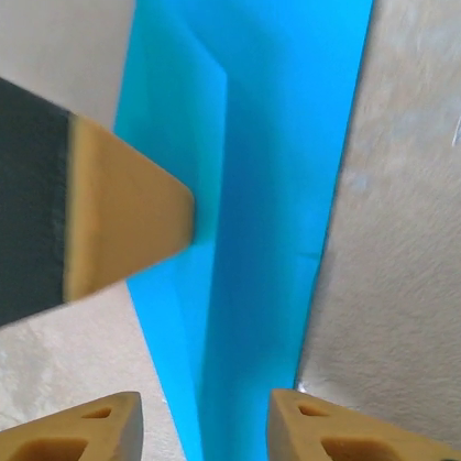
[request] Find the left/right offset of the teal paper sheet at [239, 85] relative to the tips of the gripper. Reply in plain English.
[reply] The horizontal offset in the image from the tool tip to the teal paper sheet is 0.4 inches right.
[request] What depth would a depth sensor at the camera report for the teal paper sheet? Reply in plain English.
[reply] The teal paper sheet lies at roughly 5.0 inches from the camera.
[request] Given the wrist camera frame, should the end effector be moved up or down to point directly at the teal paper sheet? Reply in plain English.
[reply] To point right at the teal paper sheet, the image-frame shift for the gripper is up.
